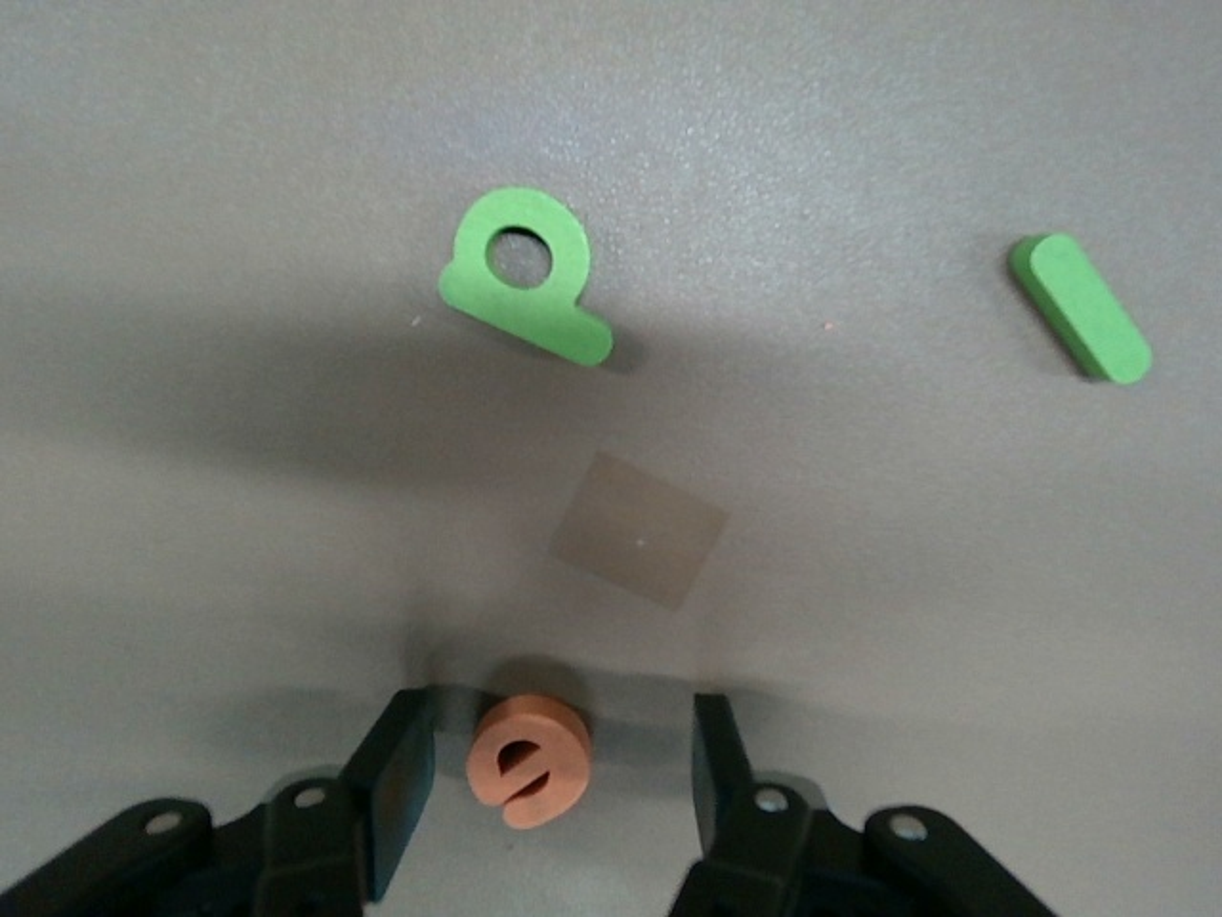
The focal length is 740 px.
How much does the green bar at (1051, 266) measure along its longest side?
0.033 m
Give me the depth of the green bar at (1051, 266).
0.131 m
